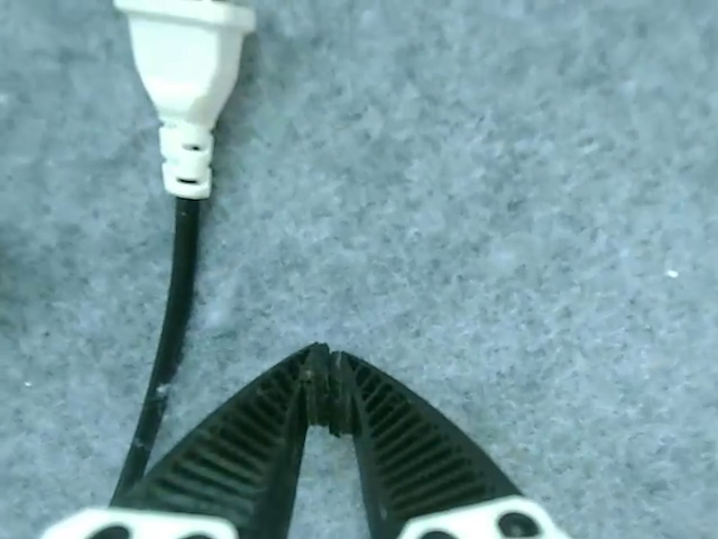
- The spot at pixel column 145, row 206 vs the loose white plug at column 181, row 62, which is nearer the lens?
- the loose white plug at column 181, row 62
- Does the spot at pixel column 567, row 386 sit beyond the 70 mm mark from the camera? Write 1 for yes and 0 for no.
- 1
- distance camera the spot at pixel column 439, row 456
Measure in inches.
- around 3.6 in
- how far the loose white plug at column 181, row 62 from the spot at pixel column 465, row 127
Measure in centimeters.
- around 6.1 cm
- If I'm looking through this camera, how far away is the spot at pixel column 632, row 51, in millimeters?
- around 107 mm
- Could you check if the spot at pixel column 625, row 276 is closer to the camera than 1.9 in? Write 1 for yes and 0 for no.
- 0
